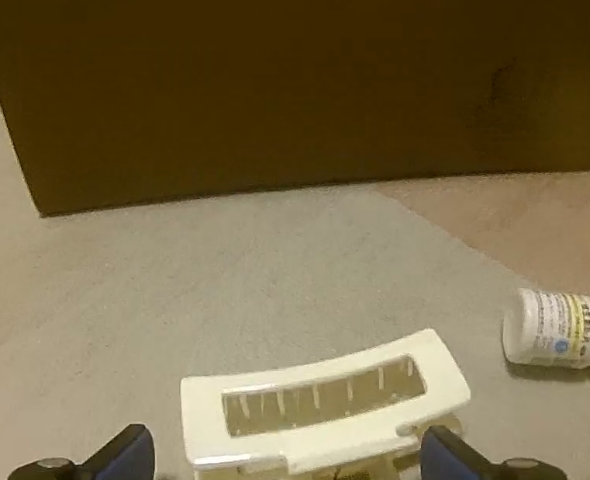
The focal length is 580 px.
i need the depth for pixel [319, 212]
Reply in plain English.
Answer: Its depth is about 26.6 cm.
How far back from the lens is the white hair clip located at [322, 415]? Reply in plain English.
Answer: Looks like 16.1 cm.
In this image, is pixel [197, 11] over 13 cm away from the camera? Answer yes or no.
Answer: yes
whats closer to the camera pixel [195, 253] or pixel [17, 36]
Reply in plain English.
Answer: It looks like pixel [17, 36] is nearer.
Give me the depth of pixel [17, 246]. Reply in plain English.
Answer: Close to 25.1 cm.
